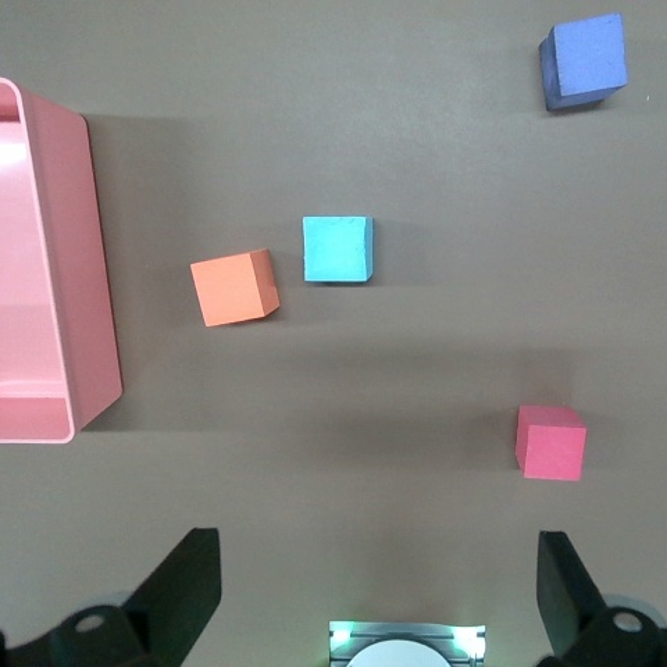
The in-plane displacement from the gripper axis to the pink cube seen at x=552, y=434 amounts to 5.8 inches to the right and 2.6 inches down.
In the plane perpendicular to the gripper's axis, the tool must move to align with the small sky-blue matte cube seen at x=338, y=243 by 2.4 inches to the left and 4.8 inches up.
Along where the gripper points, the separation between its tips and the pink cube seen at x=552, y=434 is 14.8 inches.
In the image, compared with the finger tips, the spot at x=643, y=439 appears higher.
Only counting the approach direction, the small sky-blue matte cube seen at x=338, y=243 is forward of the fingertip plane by 13.7 inches.
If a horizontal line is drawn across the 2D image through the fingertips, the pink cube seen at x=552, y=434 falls above it.
